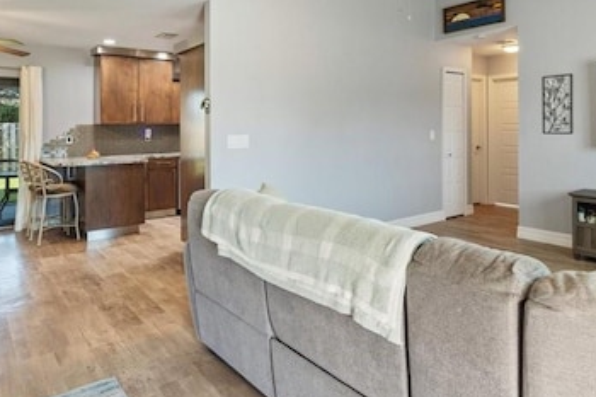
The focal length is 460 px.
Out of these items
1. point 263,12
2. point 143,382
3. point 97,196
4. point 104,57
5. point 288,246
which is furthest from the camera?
point 104,57

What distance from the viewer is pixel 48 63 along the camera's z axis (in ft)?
21.8

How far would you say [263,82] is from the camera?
14.8ft

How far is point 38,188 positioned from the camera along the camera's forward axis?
224 inches

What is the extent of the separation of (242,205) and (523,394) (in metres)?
1.42

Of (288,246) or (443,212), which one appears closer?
(288,246)

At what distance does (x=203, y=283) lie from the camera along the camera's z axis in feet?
8.62

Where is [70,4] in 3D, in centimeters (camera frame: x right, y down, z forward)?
(-210, -183, 434)

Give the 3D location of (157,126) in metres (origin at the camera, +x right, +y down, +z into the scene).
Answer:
(-2.29, -1.23, 7.80)

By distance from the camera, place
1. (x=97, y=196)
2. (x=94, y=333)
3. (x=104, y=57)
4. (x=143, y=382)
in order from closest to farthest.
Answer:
1. (x=143, y=382)
2. (x=94, y=333)
3. (x=97, y=196)
4. (x=104, y=57)

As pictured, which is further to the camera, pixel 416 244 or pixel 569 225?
pixel 569 225

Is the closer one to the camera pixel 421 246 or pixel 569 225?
pixel 421 246

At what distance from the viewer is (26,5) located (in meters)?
4.45

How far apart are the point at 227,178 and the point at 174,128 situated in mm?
3976

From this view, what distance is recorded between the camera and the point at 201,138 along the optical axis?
200 inches

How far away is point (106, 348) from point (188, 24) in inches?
144

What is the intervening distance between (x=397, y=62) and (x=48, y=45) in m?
4.83

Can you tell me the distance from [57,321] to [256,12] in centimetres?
303

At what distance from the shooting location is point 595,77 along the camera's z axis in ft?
14.2

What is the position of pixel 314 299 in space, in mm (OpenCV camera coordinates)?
(67, 350, 1713)

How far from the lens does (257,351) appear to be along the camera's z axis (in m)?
2.21

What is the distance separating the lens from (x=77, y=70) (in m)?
6.92

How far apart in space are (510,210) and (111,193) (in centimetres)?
566
